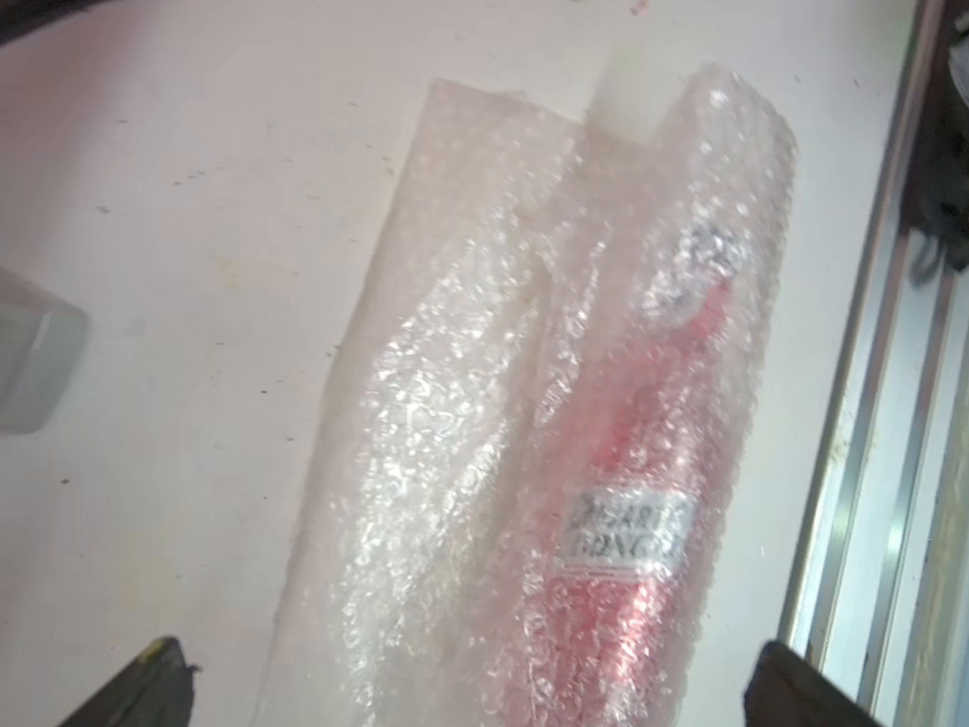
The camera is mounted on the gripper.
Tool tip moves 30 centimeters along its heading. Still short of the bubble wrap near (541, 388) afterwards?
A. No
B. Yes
A. No

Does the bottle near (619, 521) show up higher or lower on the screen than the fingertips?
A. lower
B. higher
B. higher

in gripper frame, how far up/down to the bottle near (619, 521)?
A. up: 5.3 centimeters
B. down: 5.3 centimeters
B. down: 5.3 centimeters

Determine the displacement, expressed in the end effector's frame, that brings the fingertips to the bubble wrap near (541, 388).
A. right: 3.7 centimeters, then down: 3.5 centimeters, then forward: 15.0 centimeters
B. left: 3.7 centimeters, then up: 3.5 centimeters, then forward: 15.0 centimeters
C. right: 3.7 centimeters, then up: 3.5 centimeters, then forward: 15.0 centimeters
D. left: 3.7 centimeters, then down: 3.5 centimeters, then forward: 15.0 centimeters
A. right: 3.7 centimeters, then down: 3.5 centimeters, then forward: 15.0 centimeters

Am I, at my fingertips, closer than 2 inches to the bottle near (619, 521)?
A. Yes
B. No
B. No

